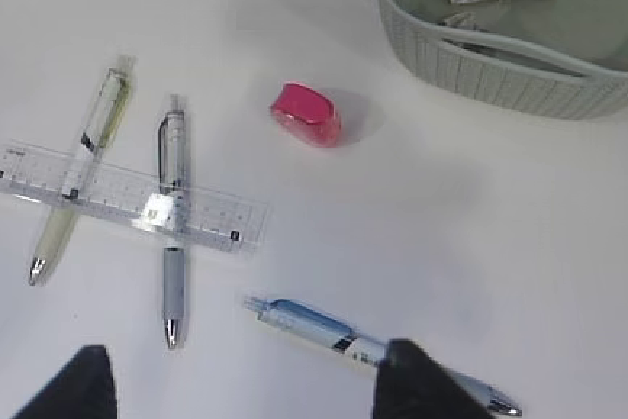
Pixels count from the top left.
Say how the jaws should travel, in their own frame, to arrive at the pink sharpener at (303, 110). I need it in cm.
right 3.9 cm, down 3.3 cm, forward 26.6 cm
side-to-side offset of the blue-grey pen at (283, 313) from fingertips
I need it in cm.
right 2.7 cm
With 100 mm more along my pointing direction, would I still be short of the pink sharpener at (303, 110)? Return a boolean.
true
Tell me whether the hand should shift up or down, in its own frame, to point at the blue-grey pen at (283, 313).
down
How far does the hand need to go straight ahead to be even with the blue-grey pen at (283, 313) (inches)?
8.8 in
